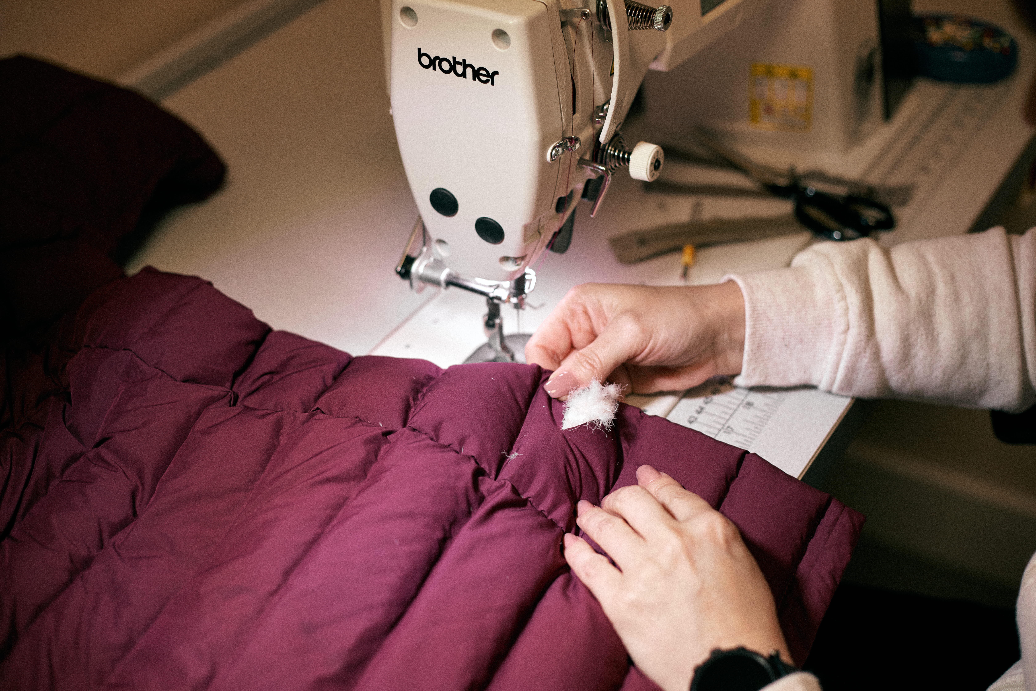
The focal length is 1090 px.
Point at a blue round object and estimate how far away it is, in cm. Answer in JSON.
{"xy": [963, 50], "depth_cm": 101.1}
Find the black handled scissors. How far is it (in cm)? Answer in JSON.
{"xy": [810, 199], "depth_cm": 86.1}
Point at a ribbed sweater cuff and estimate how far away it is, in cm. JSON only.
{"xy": [792, 327], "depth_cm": 70.2}
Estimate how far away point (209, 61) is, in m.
1.052
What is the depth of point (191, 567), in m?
0.568
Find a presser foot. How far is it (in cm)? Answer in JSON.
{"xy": [498, 340], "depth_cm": 72.0}
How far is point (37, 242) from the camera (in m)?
0.760
